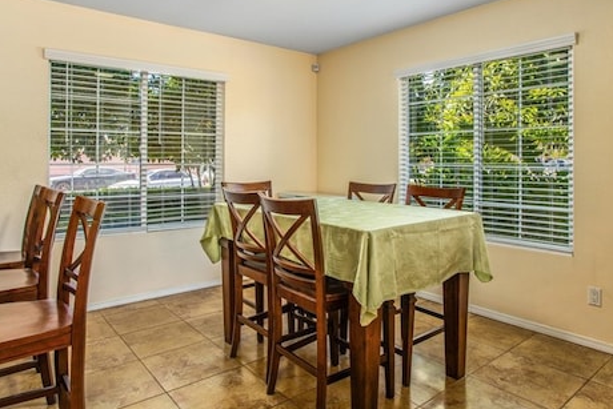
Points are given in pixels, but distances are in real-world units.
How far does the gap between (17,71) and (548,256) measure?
4.09 m

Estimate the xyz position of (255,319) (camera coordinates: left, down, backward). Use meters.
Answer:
(0.31, 0.71, -2.71)

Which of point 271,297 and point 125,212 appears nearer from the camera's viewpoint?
point 271,297

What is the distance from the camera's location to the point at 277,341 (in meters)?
2.25

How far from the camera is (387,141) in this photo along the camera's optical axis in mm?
4108

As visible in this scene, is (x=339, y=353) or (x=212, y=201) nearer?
(x=339, y=353)

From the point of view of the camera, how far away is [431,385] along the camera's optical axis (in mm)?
2372

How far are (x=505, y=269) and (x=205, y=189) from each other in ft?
9.11

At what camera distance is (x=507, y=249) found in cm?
325

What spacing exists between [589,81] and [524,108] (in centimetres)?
45

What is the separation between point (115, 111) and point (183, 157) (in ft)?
2.34

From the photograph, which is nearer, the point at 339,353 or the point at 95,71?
the point at 339,353

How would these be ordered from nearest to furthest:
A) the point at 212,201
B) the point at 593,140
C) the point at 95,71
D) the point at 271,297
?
the point at 271,297
the point at 593,140
the point at 95,71
the point at 212,201

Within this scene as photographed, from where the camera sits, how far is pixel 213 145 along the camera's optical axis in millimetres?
4272

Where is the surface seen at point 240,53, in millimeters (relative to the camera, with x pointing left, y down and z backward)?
(671, -1542, -4327)

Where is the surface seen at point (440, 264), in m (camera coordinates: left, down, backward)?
(-0.67, 0.30, -2.14)

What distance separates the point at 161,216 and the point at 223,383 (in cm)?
198

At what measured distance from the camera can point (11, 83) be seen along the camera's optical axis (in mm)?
3183

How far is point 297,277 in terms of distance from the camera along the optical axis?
213 cm

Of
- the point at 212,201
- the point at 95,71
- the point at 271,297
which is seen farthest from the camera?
the point at 212,201

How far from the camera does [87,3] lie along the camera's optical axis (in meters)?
3.31

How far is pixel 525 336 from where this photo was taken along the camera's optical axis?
9.88ft

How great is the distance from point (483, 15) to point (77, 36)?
10.5 feet
